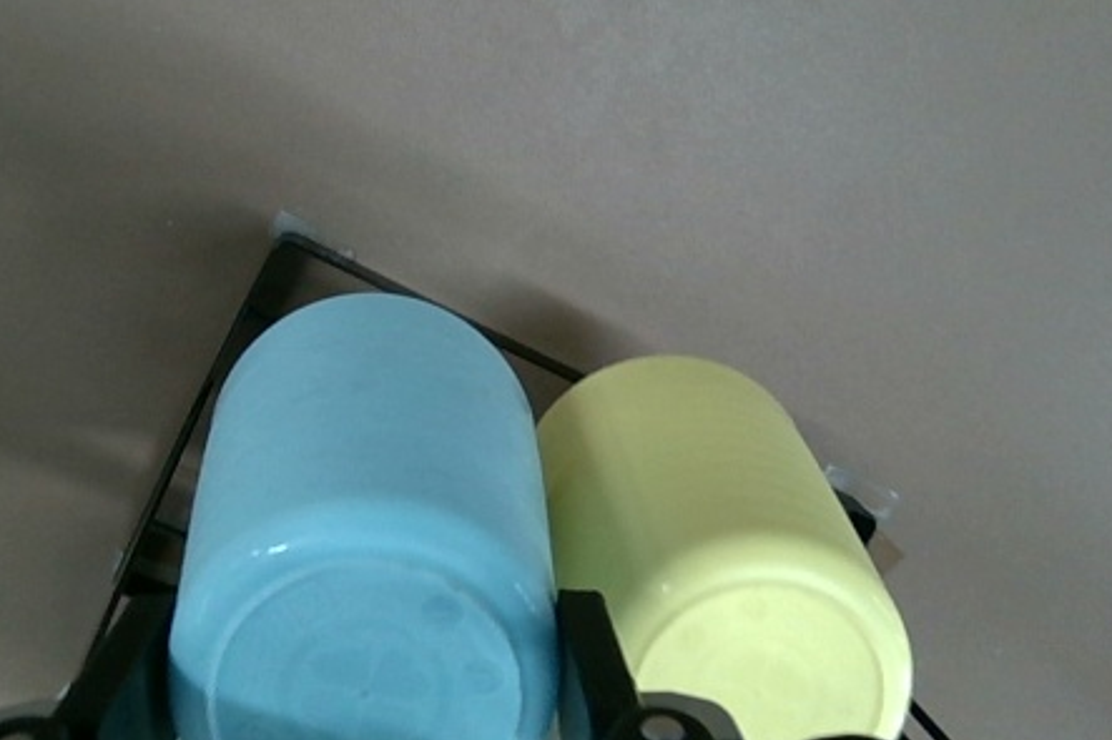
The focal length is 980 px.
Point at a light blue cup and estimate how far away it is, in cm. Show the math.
Pixel: (357, 583)
Edges: (181, 573), (550, 573)
Span in the image = 550 - 181 = 369 px
Real span: about 5.5 cm
Distance = focal length * real span / span in the image = 980 * 5.5 / 369 = 14.6 cm
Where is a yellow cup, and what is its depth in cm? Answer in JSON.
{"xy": [721, 558], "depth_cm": 18.2}
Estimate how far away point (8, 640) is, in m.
0.33
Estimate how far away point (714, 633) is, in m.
0.18
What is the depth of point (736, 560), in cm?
18.2
